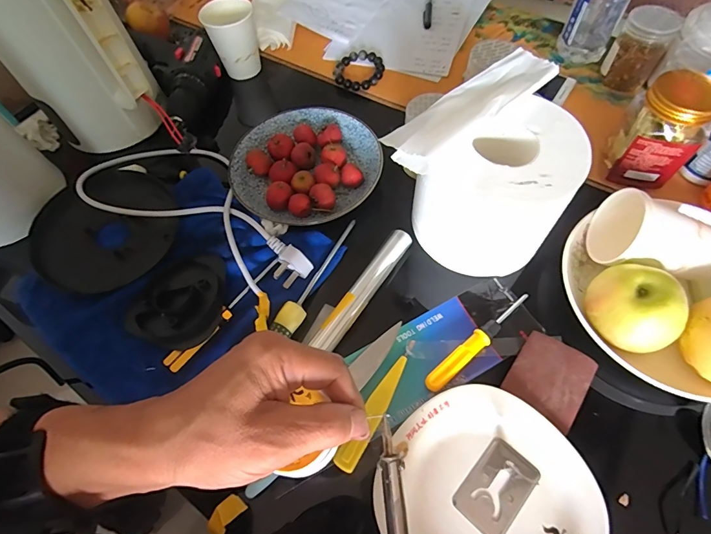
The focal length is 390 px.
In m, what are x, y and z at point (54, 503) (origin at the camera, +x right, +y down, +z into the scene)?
(-0.155, 0.122, 0.202)

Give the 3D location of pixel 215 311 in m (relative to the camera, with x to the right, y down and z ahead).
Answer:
(-0.138, 0.044, 0.386)

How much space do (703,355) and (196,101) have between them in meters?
0.619

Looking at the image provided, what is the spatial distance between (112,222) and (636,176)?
0.594 m

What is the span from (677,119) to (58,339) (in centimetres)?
64.5

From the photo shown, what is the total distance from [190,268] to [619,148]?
0.486 metres

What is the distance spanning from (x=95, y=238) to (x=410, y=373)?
38.2cm

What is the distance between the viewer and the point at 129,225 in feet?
1.495

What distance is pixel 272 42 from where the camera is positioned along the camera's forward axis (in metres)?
0.600

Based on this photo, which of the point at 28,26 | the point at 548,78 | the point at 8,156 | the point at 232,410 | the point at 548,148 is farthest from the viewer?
the point at 8,156

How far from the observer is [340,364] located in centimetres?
24.0

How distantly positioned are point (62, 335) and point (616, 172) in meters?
0.615

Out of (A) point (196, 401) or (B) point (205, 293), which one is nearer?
(A) point (196, 401)

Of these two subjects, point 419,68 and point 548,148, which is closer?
point 548,148

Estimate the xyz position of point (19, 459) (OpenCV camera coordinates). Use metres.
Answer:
(-0.167, 0.095, 0.195)

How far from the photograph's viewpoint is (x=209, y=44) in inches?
22.12

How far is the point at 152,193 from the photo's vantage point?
463 mm

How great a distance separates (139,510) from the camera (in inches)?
25.83

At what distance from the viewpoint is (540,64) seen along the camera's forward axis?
380 mm

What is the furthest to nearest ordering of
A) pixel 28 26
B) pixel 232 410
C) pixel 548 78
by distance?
pixel 28 26
pixel 548 78
pixel 232 410

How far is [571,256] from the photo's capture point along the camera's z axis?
15.64 inches

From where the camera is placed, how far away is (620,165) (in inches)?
16.95
